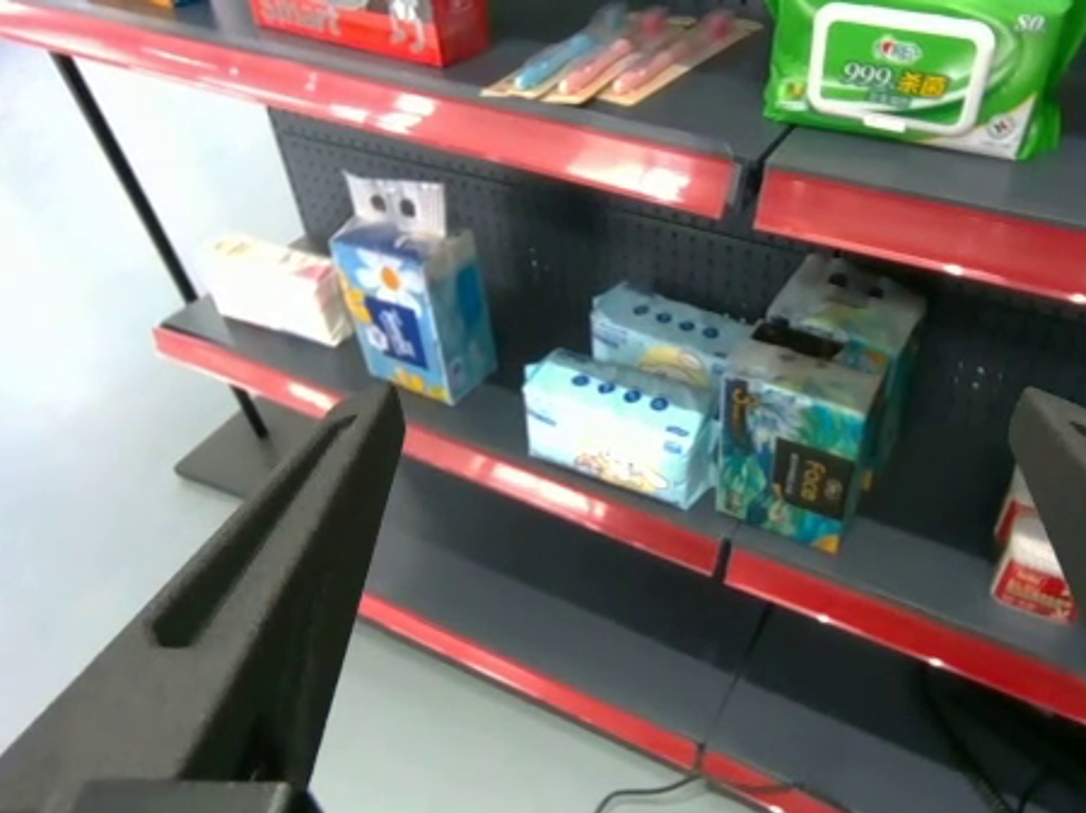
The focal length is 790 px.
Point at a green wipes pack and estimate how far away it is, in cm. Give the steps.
Location: (913, 71)
Edges: (771, 79), (1058, 79)
Size in the image = 1058 - 771 = 287 px
Physical size ~ 18.7 cm
Distance from the camera = focal length * physical size / size in the image = 790 * 18.7 / 287 = 51.5 cm
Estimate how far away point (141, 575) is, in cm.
134.5
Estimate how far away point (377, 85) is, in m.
0.627
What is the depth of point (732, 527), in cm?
81.2
